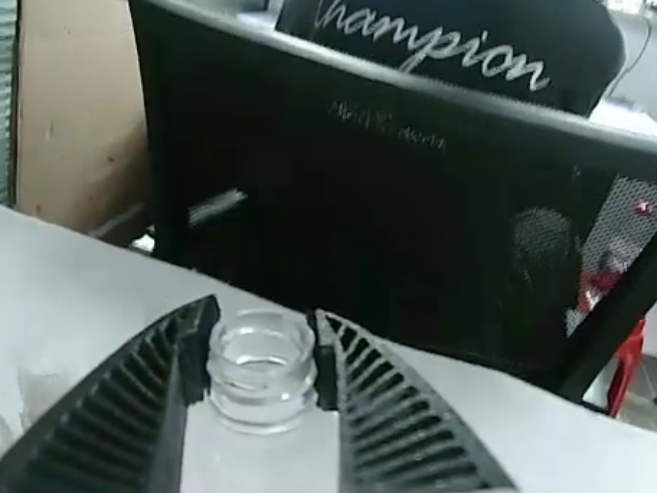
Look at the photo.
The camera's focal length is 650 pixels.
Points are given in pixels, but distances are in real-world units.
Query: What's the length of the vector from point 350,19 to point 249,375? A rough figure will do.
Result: That's roughly 67 cm.
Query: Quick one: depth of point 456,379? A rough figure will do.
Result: The camera is 46 cm from point 456,379.
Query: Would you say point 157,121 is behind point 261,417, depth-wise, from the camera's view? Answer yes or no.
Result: yes
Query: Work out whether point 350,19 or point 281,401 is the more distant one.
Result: Point 350,19 is farther.
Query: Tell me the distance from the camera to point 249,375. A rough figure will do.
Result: It's 13 cm away.
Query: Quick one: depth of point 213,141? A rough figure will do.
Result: Its depth is about 64 cm.
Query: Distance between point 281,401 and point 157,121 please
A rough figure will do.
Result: It's about 58 cm.
